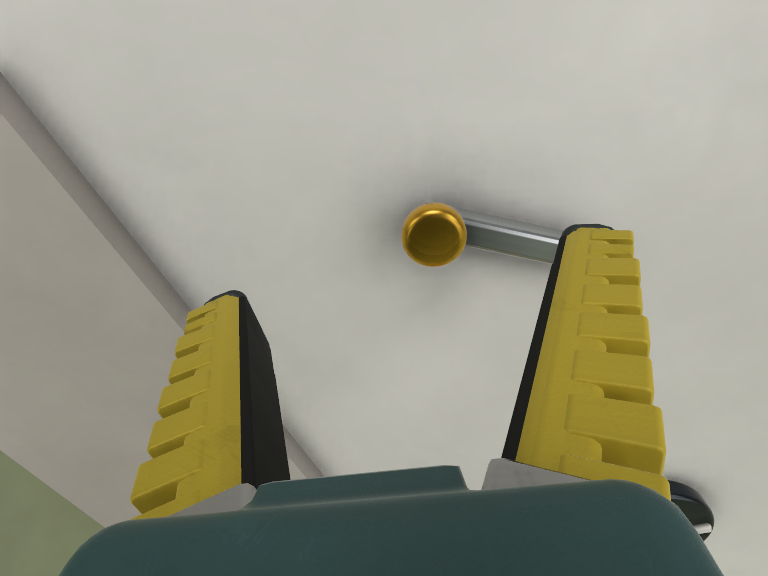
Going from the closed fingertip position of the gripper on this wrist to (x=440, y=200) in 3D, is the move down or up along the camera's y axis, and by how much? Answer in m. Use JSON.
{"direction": "up", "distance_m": 0.044}

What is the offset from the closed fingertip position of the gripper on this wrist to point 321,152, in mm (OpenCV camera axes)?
(-34, -64, 41)

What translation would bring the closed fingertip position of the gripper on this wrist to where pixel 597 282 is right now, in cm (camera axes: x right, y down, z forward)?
(4.5, -0.4, -4.7)

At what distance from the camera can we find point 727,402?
241 mm

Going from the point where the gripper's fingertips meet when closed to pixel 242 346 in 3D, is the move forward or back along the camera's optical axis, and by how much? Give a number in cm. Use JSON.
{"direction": "back", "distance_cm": 2.9}

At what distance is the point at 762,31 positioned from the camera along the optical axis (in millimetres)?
148

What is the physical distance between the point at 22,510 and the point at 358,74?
2.009 m

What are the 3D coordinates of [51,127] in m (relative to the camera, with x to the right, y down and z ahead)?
(-0.153, -0.074, 0.183)

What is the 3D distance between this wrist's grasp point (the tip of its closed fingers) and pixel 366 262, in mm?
71

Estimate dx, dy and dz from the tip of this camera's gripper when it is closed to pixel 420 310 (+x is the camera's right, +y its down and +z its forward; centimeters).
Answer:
(1.5, 1.0, 8.1)

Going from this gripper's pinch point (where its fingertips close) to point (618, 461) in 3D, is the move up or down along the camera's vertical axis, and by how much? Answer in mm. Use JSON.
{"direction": "down", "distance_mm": 24}

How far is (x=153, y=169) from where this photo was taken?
19.0 cm

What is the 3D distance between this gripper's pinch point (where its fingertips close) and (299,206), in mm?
84

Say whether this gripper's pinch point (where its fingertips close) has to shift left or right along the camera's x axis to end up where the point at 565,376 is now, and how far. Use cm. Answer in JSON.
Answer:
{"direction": "right", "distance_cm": 2.7}

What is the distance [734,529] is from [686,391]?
0.166 meters

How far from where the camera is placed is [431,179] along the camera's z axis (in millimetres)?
184

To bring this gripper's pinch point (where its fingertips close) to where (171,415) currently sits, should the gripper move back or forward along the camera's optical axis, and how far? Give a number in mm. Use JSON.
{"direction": "back", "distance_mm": 52}

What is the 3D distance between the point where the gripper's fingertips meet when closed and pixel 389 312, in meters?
0.084

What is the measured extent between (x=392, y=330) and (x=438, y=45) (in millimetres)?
142

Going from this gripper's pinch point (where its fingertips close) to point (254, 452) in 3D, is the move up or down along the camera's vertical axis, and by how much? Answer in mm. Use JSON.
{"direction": "down", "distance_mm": 30}
